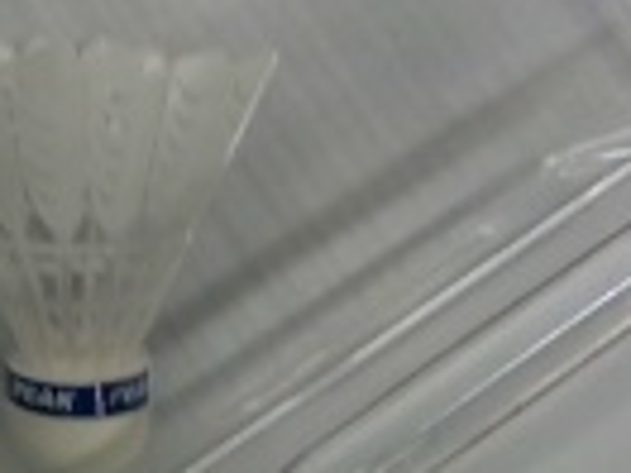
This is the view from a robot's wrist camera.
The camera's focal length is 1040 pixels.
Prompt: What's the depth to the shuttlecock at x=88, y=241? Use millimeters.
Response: 167 mm

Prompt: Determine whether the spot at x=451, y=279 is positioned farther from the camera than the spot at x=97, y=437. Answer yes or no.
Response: yes

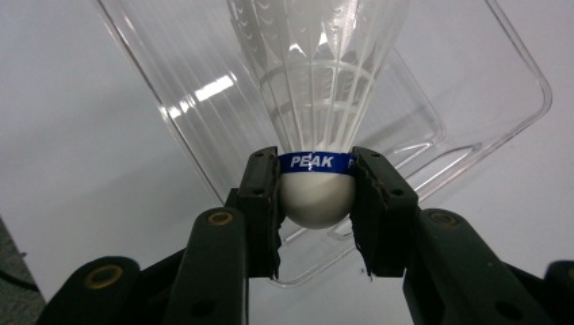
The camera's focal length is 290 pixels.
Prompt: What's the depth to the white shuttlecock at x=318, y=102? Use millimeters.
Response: 90 mm

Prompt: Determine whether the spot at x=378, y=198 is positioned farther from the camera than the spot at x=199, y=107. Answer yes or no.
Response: no

